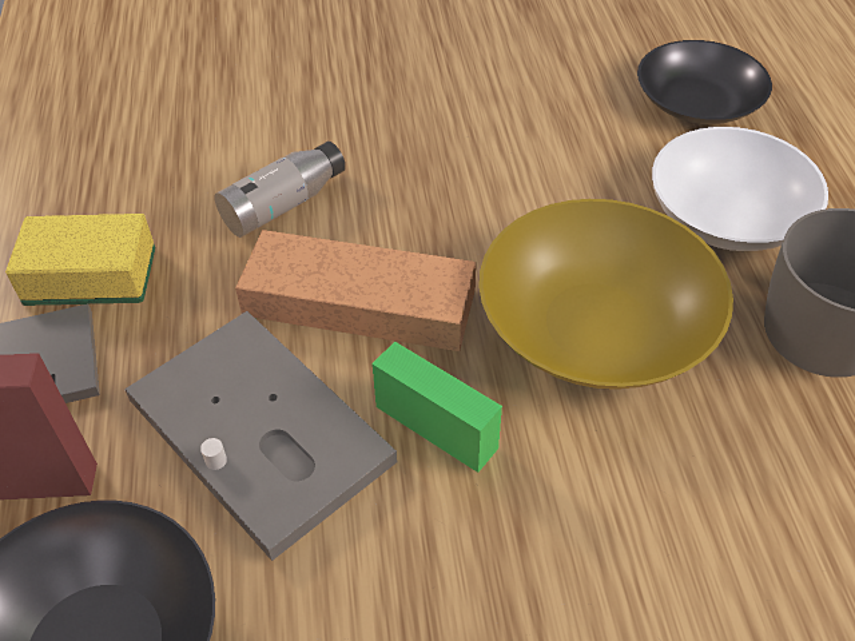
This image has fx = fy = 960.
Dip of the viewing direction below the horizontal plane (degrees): 50
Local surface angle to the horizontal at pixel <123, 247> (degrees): 0
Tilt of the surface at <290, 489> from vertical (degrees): 90
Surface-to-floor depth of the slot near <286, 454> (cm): 0.7
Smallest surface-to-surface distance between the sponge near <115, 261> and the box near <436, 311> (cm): 8.3
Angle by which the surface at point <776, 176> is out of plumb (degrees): 48
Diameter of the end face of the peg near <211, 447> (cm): 1.4
